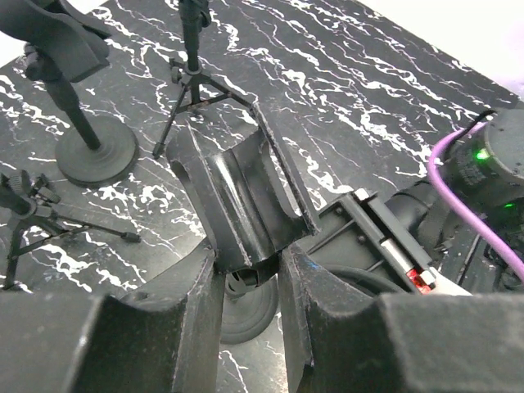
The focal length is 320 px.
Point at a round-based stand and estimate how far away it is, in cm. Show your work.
Location: (86, 167)
Edge pixels: (64, 175), (132, 131)
Span in the image = √((132 − 64)² + (175 − 131)²) = 81 px
Real span ≈ 10.7 cm
Depth = focal length × real span / span in the image = 320 × 10.7 / 81 = 42.3 cm
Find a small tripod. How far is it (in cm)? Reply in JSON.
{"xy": [29, 201], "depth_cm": 31.0}
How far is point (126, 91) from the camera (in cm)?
50.0
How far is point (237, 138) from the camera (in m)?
0.49
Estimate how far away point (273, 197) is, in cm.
11.4
